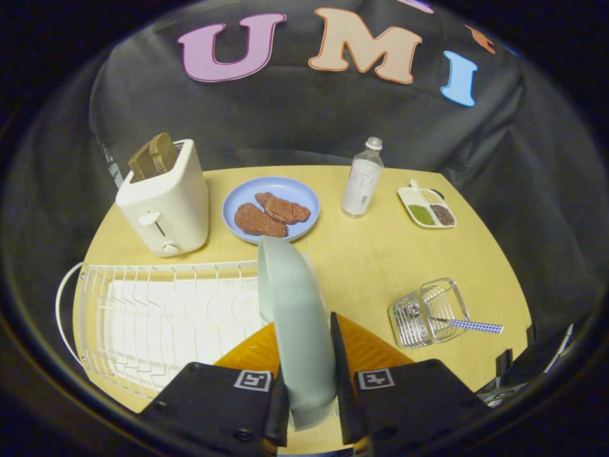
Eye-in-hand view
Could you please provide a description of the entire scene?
A gripper holds a pale green dish over a light wooden table in front of a dark fabric backdrop decorated with colorful letters. On the table are a white toaster with bread in it, a blue plate holding two brown pieces of food that resemble meat, a clear bottle, and a small divided dish. A white wire dish rack stands at the left, and a metal wire basket containing a utensil with a checkered handle stands at the right.
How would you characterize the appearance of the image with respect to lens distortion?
The image displays strong fisheye distortion with darkened edges.
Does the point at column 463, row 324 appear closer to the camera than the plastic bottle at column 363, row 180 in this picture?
yes
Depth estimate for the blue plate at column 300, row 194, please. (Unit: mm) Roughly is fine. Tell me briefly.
470 mm.
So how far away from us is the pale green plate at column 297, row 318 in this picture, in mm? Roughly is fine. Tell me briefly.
Around 86 mm.
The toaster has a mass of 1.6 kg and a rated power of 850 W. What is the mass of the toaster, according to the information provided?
The mass of the toaster is 1.6 kg.
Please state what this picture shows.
The picture shows a gripper holding a pale green dish above a light wooden table set with a toaster, a dish rack, a plate of food and other kitchen items.
